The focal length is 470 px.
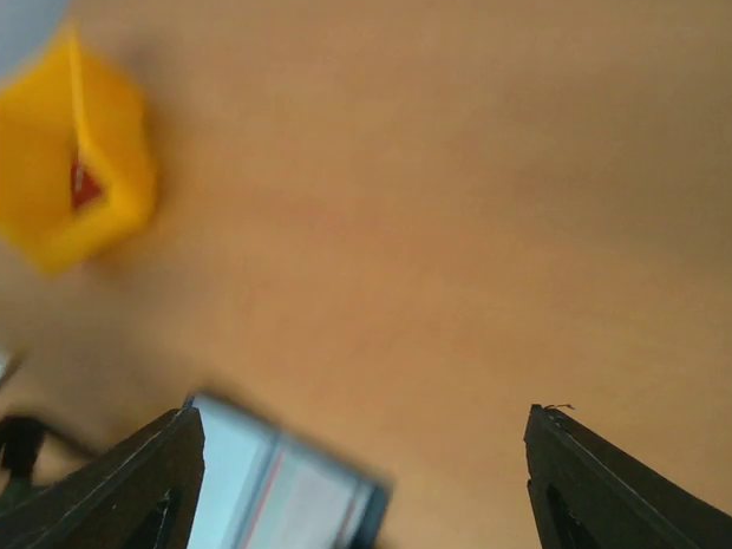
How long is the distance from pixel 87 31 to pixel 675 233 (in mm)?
637

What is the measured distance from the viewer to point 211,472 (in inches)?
11.83

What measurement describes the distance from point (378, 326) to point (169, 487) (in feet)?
0.743

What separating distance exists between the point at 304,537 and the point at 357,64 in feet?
1.108

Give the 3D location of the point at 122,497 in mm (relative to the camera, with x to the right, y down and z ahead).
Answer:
(-34, 32, 65)

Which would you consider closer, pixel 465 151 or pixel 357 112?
pixel 465 151

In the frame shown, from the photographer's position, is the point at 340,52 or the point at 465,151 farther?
the point at 340,52

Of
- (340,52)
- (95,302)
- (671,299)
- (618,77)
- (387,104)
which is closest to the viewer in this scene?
(671,299)

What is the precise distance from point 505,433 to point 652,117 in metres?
0.203

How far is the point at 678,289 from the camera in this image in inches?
9.59

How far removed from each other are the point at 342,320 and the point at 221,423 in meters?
0.106

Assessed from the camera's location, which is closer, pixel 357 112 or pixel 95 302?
pixel 357 112

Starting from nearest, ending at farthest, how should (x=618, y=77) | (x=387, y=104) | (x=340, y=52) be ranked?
(x=618, y=77) < (x=387, y=104) < (x=340, y=52)

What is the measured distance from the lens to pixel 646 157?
10.49 inches

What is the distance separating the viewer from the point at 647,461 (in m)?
0.228

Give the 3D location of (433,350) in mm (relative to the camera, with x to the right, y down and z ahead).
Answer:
(41, 46, 285)

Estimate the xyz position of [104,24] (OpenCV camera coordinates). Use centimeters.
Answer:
(-30.6, -29.3, 53.0)

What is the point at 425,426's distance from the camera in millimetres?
275

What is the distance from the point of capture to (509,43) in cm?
32.0

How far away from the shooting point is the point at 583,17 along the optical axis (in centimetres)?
30.4

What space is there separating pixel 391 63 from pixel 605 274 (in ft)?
0.724

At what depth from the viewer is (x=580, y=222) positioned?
27.2cm

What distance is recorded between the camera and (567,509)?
0.262ft
